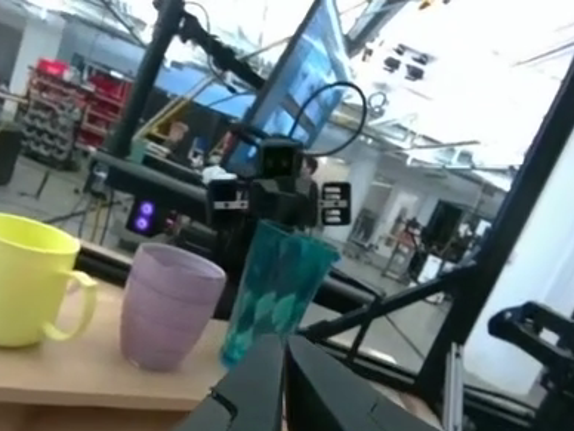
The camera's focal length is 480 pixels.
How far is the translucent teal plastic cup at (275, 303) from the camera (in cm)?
52.2
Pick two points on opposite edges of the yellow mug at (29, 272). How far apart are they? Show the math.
Physical size ≈ 10.6 cm
Endpoints: (14, 347), (39, 223)
Apparent size = √((39 − 14)² + (347 − 223)²) = 126 px
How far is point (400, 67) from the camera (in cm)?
483.7
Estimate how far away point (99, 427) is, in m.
0.39
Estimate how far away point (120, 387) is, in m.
0.38
